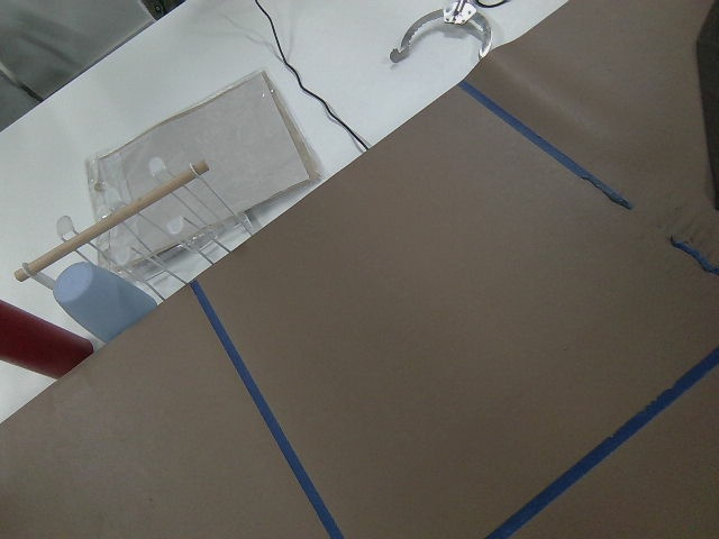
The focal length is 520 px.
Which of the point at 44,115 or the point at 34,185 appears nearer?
the point at 34,185

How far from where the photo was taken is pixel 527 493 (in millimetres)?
427

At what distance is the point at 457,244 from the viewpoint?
1.785 feet

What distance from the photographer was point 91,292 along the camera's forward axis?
578mm

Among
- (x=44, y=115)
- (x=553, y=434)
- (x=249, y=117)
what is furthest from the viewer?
(x=44, y=115)

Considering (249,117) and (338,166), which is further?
(249,117)

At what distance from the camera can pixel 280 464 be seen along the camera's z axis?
19.39 inches

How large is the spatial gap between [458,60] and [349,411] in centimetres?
57.1

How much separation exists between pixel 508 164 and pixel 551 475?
1.040 feet

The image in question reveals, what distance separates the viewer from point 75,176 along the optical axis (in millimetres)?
910

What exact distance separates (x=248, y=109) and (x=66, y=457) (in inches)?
22.52

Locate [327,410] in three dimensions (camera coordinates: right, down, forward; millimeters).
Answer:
(-31, 133, 503)

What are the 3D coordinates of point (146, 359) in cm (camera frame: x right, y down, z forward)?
(-23.8, 9.7, 58.3)

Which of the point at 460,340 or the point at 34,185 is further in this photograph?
the point at 34,185

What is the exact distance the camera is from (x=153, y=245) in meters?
0.772

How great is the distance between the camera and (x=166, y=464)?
52.2 centimetres

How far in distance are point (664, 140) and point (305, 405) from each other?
0.452 m

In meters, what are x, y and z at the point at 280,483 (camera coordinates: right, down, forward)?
(-0.074, 0.196, 0.485)

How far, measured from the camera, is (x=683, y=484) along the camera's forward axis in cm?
40.1

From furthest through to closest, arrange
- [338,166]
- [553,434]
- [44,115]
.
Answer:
1. [44,115]
2. [338,166]
3. [553,434]

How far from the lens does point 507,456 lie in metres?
0.443

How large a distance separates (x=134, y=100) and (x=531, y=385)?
2.833 ft

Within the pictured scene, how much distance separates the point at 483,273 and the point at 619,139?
0.205m
